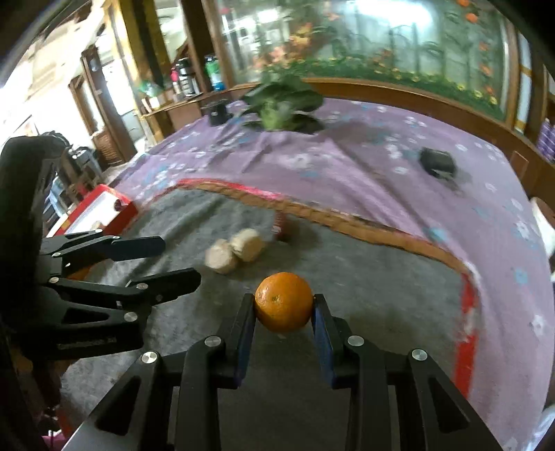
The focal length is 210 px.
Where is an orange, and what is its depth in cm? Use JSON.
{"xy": [284, 295], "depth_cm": 10.6}
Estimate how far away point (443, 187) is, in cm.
20.8
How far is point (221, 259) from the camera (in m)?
0.172
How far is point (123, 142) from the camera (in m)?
2.601
